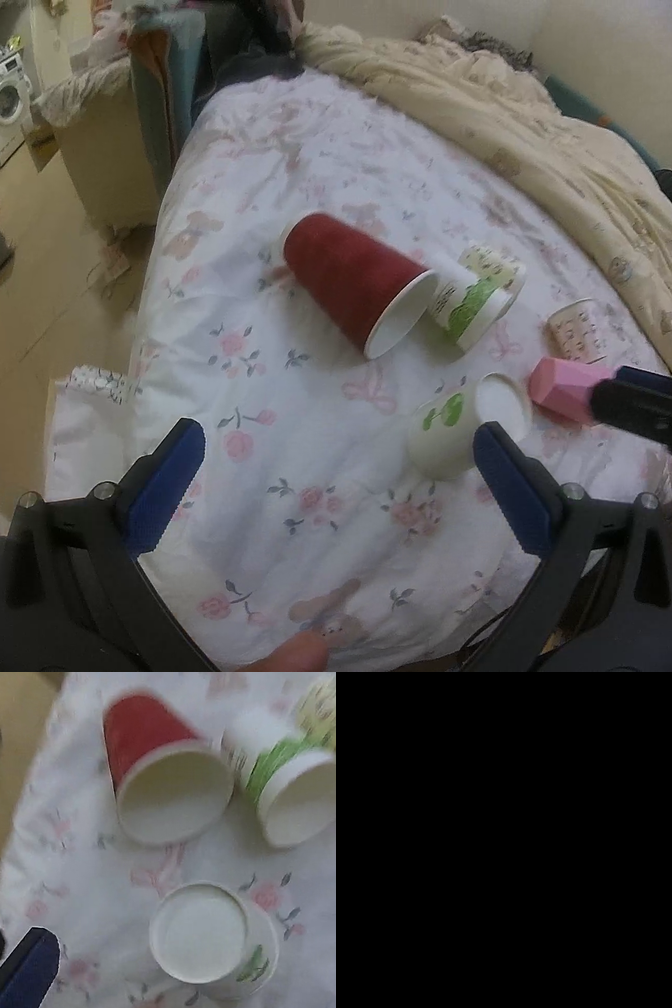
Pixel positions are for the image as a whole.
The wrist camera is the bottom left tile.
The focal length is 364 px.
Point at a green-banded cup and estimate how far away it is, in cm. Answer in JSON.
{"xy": [292, 790], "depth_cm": 22.0}
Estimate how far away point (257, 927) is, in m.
0.191
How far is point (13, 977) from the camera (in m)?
0.078
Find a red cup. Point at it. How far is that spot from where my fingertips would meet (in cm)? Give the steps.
Where the fingertips would meet: at (209, 928), depth ≈ 12.9 cm
Red cup: at (155, 778), depth ≈ 25.6 cm
Ahead = object depth - fingertip depth = 25.6 - 12.9 = 12.7 cm
Right of the fingertips ≈ -3.7 cm
Down from the fingertips ≈ -7.2 cm
Total distance = sqrt(ahead^2 + right^2 + down^2) = sqrt(12.7^2 + (-3.7)^2 + (-7.2)^2) = 15.1 cm
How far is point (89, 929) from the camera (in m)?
0.278
